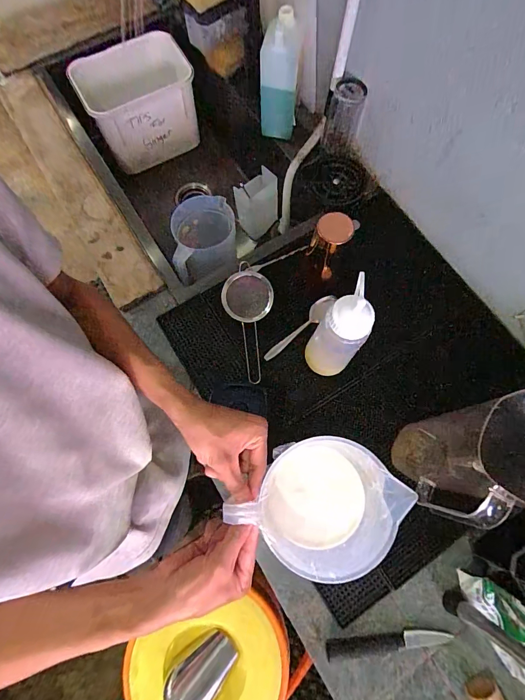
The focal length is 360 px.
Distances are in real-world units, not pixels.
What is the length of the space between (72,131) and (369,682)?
3.852ft

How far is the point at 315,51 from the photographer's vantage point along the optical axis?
702mm

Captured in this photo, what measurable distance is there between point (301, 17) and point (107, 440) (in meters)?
0.805

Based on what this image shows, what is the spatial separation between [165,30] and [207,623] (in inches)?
52.53

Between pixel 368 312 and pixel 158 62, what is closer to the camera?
pixel 368 312

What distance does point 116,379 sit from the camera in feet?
1.314

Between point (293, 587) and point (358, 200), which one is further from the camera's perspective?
point (358, 200)

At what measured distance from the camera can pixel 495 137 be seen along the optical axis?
525mm

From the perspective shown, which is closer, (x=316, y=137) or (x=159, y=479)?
(x=159, y=479)

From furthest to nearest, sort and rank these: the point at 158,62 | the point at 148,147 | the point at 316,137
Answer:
1. the point at 148,147
2. the point at 158,62
3. the point at 316,137

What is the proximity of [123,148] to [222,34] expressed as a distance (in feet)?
1.199

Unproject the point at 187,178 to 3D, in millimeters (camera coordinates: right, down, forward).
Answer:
(-227, -517, 1071)

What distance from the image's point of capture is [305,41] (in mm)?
688

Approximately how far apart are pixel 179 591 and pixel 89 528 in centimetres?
11.7

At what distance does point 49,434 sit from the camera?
331 mm

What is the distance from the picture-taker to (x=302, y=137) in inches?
32.09

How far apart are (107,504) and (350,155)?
2.589 ft

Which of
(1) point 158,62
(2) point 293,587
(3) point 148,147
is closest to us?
(2) point 293,587

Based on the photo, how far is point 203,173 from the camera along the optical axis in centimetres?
104.9

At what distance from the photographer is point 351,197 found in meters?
0.745

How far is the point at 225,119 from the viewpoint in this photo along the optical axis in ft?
2.996

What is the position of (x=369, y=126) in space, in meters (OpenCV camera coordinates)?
(0.232, -0.484, 0.769)

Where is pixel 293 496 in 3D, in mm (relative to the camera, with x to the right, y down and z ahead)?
(42, 199, 482)
